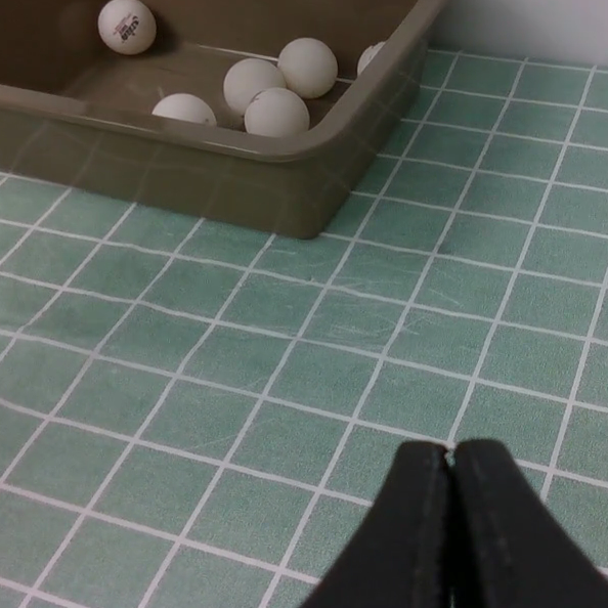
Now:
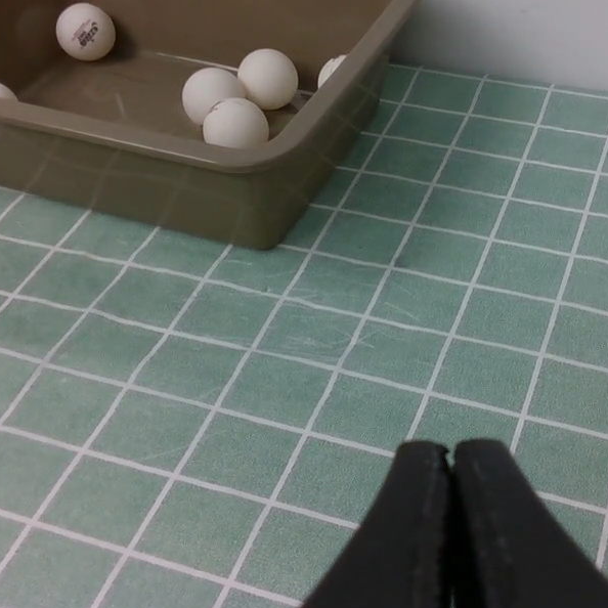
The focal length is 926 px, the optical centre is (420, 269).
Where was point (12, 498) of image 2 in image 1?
[66, 488]
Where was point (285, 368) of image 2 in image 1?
[330, 357]
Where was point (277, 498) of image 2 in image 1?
[326, 486]
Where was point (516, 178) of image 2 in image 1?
[559, 162]
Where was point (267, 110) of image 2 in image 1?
[308, 98]
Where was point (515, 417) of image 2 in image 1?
[563, 402]
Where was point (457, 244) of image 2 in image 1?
[500, 229]
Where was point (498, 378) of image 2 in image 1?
[545, 363]
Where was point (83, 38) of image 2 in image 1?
[124, 32]
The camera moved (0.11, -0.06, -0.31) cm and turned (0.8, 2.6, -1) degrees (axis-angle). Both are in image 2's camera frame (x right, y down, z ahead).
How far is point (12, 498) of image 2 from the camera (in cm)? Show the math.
Same point in image 1: (66, 488)
Lens distortion: small
Corrected for the turn = (66, 488) rotated by (-0.8, -2.6, 1) degrees = (12, 499)
Disparity in y = 499 - 498 = 1 px, too small to triangulate
Depth ~ 41.9 cm
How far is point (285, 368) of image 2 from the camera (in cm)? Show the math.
Same point in image 1: (330, 357)
Lens distortion: small
Corrected for the turn = (330, 357) rotated by (-0.8, -2.6, 1) degrees = (286, 369)
Disparity in x = 286 - 285 = 1 px, too small to triangulate
Depth ~ 47.1 cm
